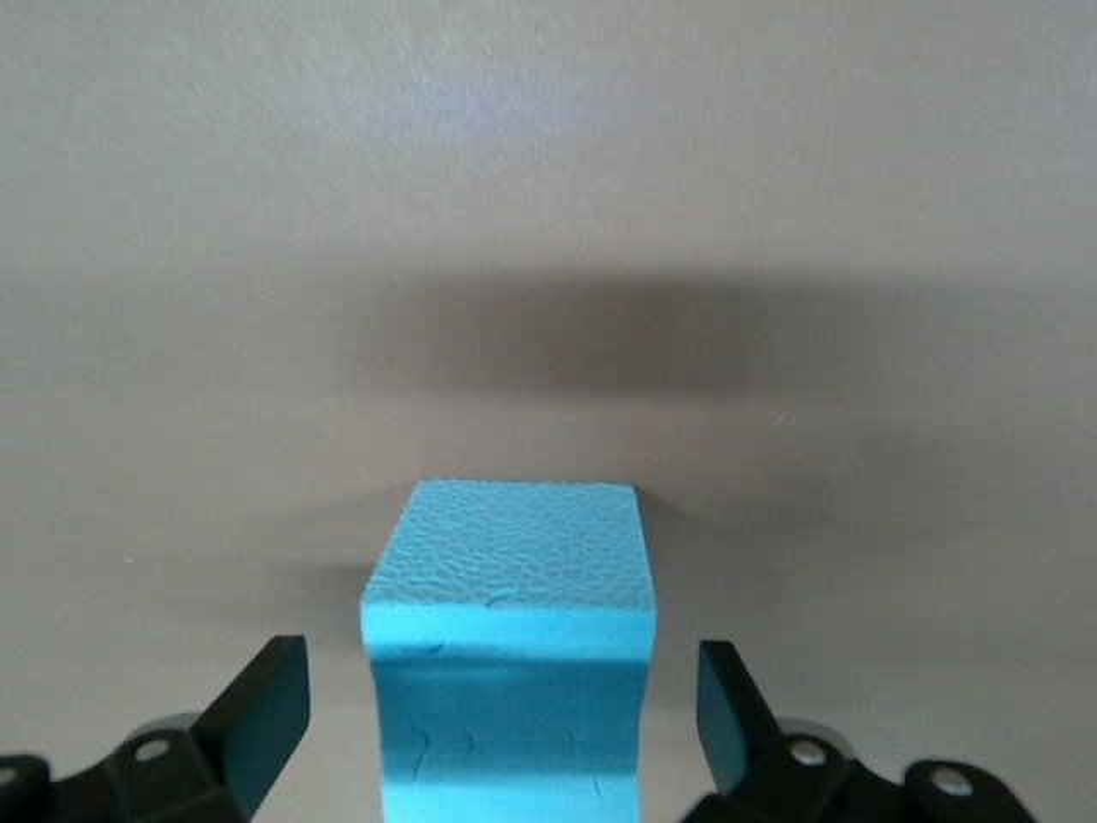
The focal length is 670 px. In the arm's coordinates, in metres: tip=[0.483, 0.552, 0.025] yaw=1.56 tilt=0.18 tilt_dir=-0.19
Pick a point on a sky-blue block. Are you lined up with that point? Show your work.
Sky-blue block: pixel (508, 604)
Spot straight below the gripper: (509, 655)
Offset right in the picture ≈ 0.002 m
Offset up in the picture ≈ 0.028 m
Picture right, in the arm's axes = (cos(yaw), sin(yaw)) = (cos(1.56), sin(1.56)) = (0.011, 1.000)
Picture up, in the arm's axes = (-sin(yaw), cos(yaw)) = (-1.000, 0.011)
Move = offset right × picture right + offset up × picture up = 0.002 × (0.011, 1.000) + 0.028 × (-1.000, 0.011) = (-0.028, 0.002) m
Target = tip + move = (0.483, 0.552) + (-0.028, 0.002) = (0.455, 0.554) m
Length of the move = √((-0.028)² + 0.002²) = 0.028 m
Lined up (within 0.02 m)? 0.028 ≥ 0.02, so no
